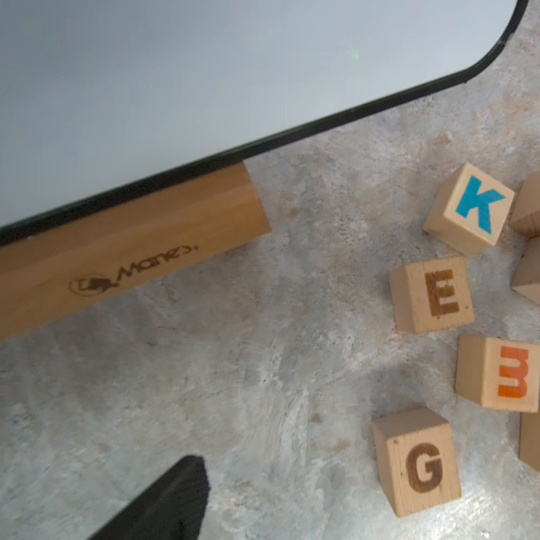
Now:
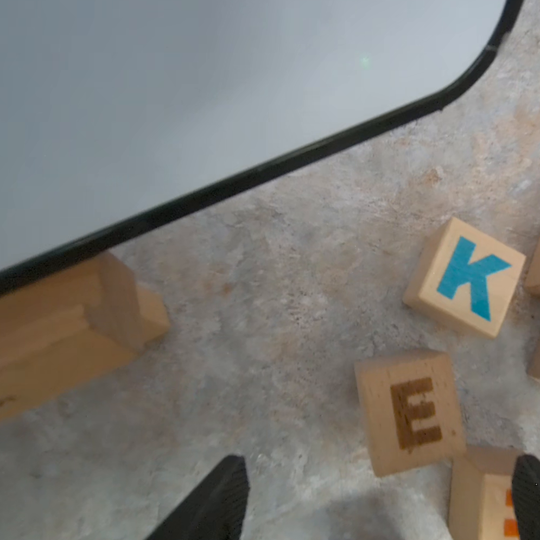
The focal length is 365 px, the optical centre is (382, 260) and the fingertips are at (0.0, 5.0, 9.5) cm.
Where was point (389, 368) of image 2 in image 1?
[424, 262]
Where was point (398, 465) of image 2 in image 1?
[430, 327]
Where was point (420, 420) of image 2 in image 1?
[444, 297]
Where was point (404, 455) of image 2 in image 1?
[434, 320]
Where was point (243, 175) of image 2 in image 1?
[340, 114]
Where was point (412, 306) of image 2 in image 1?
[430, 232]
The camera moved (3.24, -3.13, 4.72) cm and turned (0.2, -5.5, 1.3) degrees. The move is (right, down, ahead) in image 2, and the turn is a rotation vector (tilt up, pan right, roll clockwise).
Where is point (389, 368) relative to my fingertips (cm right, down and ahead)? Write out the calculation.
In image 1: (424, 262)
Lens distortion: small
With the camera's turn undone = (424, 262) rotated by (-0.2, 5.5, -1.3) degrees = (460, 262)
Parallax in y = 262 - 368 = -106 px
Pixels from centre = 262 - 260 = 2 px
Depth = (focal length * move down - pixels from centre * move ahead) / parallax = (365 * (-3.13) - 2 * 4.72) / (-106) = (-1142.45 - 9.44) / (-106) = -1151.89 / (-106) = 10.9 cm
Right of the camera ~ 0.2 cm
Down from the camera ~ 3.0 cm
Offset = (right, down, depth) - fingertips = (0.2, 3.0, 10.9) - (0.0, 5.0, 9.5) = (0.2, -2.0, 1.4) cm
Would closing now pinch that exact spot? no
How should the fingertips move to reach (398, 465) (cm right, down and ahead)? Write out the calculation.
In image 1: (430, 327)
Lens distortion: small
With the camera's turn undone = (430, 327) rotated by (-0.2, 5.5, -1.3) degrees = (468, 328)
Parallax in y = 328 - 465 = -137 px
Pixels from centre = 328 - 260 = 68 px
Depth = (focal length * move down - pixels from centre * move ahead) / parallax = (365 * (-3.13) - 68 * 4.72) / (-137) = (-1142.45 - 320.96) / (-137) = -1463.41 / (-137) = 10.7 cm
Right of the camera ~ 0.5 cm
Down from the camera ~ 5.6 cm
Offset = (right, down, depth) - fingertips = (0.5, 5.6, 10.7) - (0.0, 5.0, 9.5) = (0.5, 0.6, 1.2) cm
Would closing now pinch that exact spot? maybe
